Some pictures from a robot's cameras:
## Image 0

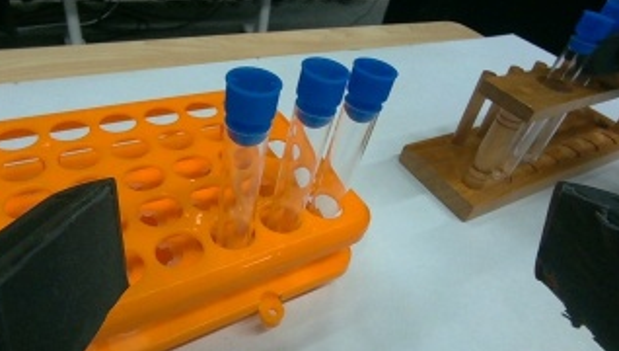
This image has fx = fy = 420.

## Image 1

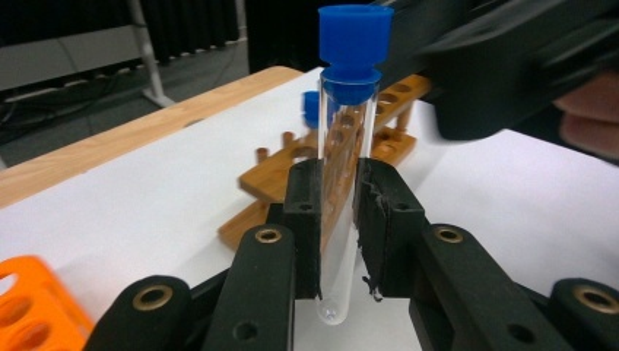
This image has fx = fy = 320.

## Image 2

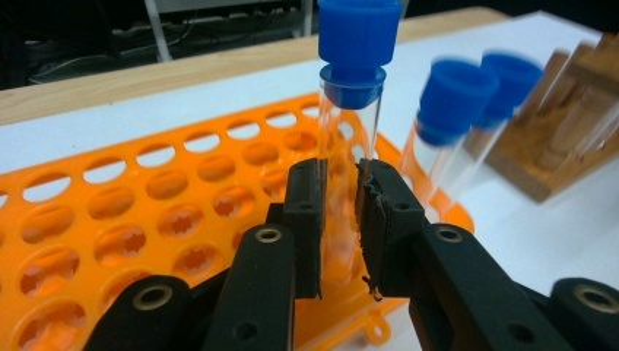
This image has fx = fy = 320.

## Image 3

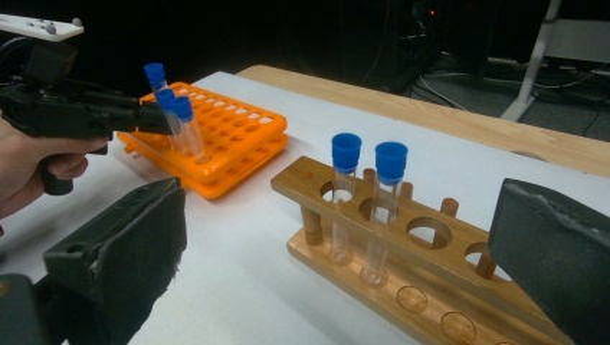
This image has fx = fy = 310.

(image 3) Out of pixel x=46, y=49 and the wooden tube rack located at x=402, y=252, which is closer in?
The wooden tube rack located at x=402, y=252 is in front.
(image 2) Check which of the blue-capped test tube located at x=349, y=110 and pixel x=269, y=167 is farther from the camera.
pixel x=269, y=167
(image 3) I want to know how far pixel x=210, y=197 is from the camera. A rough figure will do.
Estimated at 32 centimetres.
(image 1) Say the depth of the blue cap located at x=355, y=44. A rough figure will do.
Roughly 6 centimetres from the viewpoint.
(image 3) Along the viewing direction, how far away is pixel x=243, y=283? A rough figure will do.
25 centimetres, roughly.
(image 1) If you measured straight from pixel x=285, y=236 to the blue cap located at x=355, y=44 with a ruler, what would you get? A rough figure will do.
About 4 centimetres.
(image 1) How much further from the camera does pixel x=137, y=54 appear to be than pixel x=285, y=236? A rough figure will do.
by 150 centimetres
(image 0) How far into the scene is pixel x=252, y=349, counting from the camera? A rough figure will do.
It's 18 centimetres away.
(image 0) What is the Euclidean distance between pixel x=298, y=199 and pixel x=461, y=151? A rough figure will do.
~19 centimetres
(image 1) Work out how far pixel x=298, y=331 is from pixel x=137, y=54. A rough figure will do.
approx 175 centimetres
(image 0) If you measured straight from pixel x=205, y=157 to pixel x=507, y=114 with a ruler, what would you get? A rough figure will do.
Somewhere around 17 centimetres.
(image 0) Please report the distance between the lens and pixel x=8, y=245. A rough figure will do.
It's about 6 centimetres away.
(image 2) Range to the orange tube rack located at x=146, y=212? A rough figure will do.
Looks like 13 centimetres.
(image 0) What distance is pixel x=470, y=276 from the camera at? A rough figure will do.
Roughly 24 centimetres.
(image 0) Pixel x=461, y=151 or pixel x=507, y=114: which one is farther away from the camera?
I'd go with pixel x=461, y=151.
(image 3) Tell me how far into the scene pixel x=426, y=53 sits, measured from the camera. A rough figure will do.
It's 185 centimetres away.
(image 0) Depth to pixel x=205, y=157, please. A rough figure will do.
20 centimetres or so.
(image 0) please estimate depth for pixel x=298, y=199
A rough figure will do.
Close to 17 centimetres.
